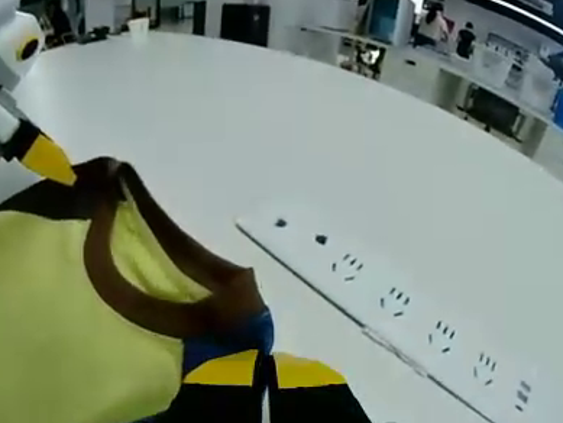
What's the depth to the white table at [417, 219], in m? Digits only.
0.269
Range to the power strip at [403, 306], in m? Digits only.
0.190
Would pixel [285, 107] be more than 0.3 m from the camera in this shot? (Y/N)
Y
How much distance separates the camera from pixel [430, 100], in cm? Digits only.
175.4
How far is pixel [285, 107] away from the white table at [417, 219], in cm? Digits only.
27.2
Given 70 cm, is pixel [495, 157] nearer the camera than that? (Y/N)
Y
